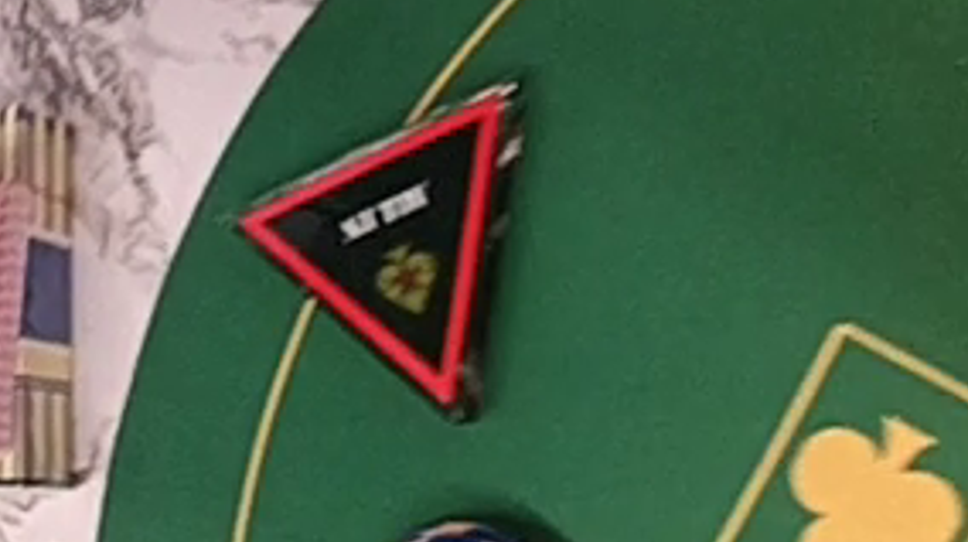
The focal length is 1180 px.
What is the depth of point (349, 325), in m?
0.235
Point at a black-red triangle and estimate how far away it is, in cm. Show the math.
Pixel: (386, 233)
Endpoints: (349, 326), (520, 140)
Size in pixels = sqrt((520 - 349)^2 + (326 - 140)^2) = 253 px
Real size ≈ 5.0 cm
Distance from the camera = focal length * real size / size in pixels = 1180 * 5.0 / 253 = 23.3 cm
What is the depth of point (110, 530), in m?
0.262
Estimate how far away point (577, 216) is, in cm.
22.9
